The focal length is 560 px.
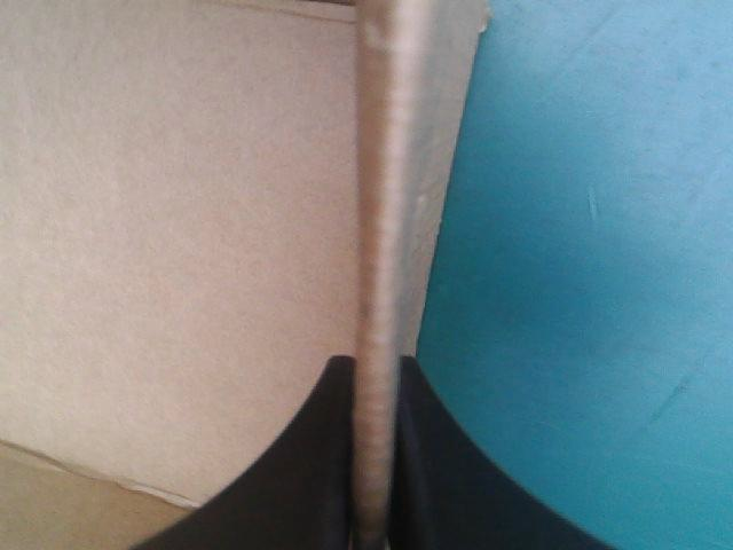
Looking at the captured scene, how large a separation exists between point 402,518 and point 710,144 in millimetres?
119

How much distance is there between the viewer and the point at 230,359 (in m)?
0.192

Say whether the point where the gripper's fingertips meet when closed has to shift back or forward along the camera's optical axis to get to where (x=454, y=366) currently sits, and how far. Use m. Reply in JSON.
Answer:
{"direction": "forward", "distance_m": 0.051}

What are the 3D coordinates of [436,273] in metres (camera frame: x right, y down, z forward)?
(0.021, 0.007, 0.168)

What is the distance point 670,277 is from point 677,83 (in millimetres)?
49

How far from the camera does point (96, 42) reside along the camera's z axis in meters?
0.175

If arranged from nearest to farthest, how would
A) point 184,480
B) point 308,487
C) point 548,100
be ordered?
point 308,487, point 548,100, point 184,480

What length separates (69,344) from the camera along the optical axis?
0.684 feet

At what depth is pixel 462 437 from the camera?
87 mm

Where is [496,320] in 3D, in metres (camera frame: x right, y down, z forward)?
(0.038, 0.021, 0.166)

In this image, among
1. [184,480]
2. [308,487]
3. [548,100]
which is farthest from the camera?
[184,480]

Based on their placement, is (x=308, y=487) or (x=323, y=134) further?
(x=323, y=134)

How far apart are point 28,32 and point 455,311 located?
6.27 inches

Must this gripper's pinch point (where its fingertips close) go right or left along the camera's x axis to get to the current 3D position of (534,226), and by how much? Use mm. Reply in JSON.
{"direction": "right", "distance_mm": 45}

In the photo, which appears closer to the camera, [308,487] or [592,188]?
[308,487]

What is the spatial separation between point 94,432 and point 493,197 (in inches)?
6.73

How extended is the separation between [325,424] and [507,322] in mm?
90

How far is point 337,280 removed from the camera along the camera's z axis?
0.575 feet

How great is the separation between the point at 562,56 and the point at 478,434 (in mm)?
112

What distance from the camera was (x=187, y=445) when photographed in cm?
20.6

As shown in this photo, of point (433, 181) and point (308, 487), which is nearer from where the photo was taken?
point (308, 487)

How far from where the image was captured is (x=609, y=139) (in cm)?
14.7

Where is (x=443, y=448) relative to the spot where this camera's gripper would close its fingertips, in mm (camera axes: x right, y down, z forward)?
(10, -3, -39)

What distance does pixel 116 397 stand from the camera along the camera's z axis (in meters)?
0.209

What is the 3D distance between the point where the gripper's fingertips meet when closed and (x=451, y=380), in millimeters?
58

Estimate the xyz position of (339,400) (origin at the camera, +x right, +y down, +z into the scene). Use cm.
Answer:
(-0.4, 2.6, 9.7)

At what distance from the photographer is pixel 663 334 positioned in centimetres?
15.4
